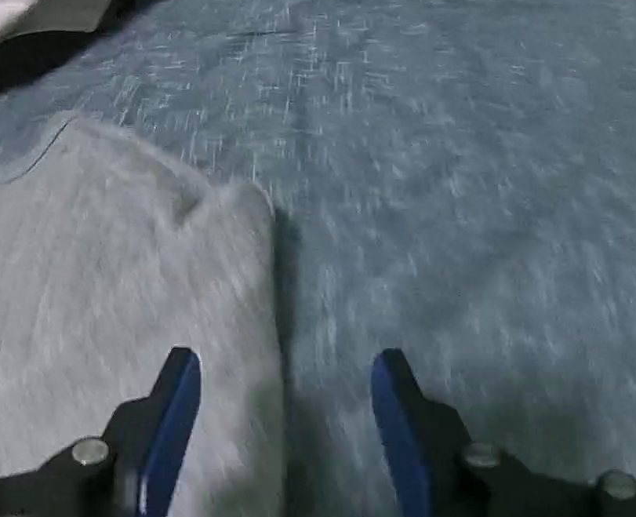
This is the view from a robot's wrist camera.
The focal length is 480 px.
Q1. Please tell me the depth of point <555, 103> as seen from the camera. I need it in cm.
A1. ~25.3 cm

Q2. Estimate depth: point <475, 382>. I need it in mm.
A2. ~182 mm

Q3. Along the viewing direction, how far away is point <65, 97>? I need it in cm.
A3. ~27.1 cm

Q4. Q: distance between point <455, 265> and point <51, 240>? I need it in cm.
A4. ~18.7 cm

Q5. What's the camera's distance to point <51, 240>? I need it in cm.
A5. ~20.6 cm

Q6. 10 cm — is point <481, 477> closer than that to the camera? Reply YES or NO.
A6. YES

